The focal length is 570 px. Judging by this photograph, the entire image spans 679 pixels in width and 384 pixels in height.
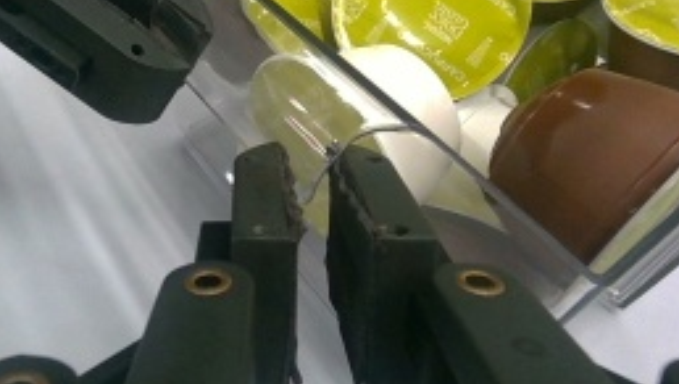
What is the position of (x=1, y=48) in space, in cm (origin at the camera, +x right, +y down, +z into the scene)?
(-15.9, -6.7, 24.6)

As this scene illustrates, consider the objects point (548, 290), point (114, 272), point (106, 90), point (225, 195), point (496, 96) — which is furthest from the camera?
point (225, 195)

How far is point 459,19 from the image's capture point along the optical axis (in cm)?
15.0

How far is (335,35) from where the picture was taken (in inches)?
5.84

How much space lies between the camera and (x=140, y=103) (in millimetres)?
123

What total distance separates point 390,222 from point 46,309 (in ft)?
0.49

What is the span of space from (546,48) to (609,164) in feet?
0.27

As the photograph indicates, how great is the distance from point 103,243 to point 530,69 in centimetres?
14.7

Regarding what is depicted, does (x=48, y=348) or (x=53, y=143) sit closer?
(x=48, y=348)

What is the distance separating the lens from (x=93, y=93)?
12.2cm

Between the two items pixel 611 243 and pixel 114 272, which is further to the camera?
pixel 114 272

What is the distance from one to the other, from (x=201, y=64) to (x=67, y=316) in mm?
101

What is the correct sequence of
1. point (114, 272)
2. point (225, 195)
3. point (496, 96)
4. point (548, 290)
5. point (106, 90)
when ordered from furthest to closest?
point (225, 195) → point (114, 272) → point (496, 96) → point (106, 90) → point (548, 290)

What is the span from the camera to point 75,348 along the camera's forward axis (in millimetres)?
172

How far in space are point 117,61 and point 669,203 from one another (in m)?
0.10

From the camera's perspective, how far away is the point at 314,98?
0.328 feet

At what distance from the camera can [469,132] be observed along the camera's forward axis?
5.94 inches

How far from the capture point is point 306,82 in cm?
10.0

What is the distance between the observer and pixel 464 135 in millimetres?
150

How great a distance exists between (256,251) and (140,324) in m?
0.12

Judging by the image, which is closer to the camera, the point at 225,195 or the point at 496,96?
the point at 496,96

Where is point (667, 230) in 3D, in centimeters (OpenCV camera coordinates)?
(4.3, 0.5, 8.3)

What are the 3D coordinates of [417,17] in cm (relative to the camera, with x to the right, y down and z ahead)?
(2.0, -4.6, 15.1)
